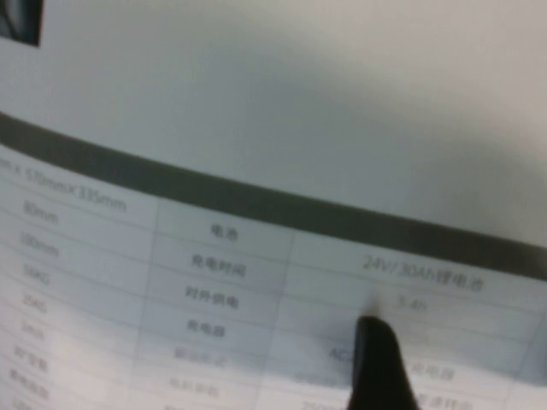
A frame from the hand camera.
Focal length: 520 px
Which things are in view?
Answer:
A white printed surface, a dark stripe, a table of text, a dark rounded object at the bottom and a dark patch in the top left corner.
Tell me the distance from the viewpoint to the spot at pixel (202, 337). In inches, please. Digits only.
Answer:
5
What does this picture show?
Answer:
It shows a blurry close-up of a white surface with a dark band and a printed table of Chinese text and specifications, with a dark object poking in at the bottom.
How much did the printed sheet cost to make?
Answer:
Can't tell from the photo.
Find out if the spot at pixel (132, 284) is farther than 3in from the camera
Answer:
yes
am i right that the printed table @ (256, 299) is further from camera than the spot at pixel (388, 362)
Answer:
yes
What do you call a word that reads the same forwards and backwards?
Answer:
It is called a palindrome.
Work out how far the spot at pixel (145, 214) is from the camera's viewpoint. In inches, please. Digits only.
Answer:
5
